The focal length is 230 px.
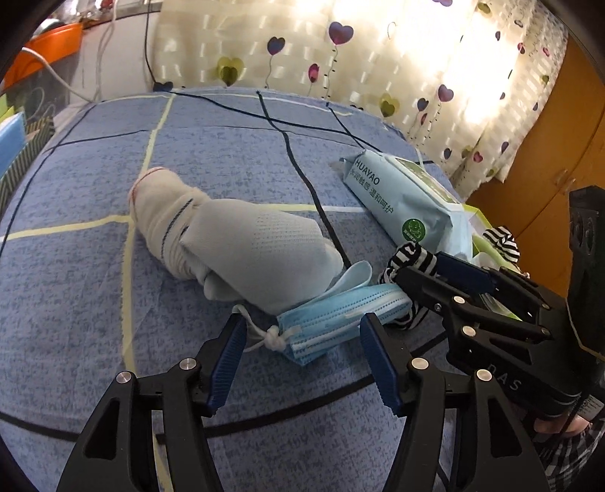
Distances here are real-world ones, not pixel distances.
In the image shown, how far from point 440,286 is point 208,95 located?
44.9cm

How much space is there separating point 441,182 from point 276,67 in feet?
1.418

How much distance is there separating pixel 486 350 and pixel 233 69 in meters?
0.548

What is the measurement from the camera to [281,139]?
11.18 inches

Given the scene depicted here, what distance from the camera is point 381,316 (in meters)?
0.127

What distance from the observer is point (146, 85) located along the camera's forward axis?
0.310 metres

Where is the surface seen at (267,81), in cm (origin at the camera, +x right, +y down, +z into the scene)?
(-7.3, -37.9, 39.3)

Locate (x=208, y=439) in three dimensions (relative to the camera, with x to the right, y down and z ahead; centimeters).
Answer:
(-4.9, 9.6, 8.7)

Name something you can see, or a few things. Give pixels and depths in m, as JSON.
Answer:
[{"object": "folded light-blue pleated face mask", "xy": [340, 314], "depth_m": 0.120}]

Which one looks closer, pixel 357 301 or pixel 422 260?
pixel 357 301

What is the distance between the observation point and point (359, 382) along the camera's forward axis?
13.4 centimetres

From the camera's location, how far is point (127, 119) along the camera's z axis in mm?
221

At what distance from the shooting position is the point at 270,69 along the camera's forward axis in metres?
0.372

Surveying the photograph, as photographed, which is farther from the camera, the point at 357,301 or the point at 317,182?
the point at 317,182

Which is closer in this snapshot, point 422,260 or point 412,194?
point 422,260

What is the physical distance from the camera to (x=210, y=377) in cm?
6.7

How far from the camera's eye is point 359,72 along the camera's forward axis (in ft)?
1.386

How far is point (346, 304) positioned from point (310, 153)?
0.226m
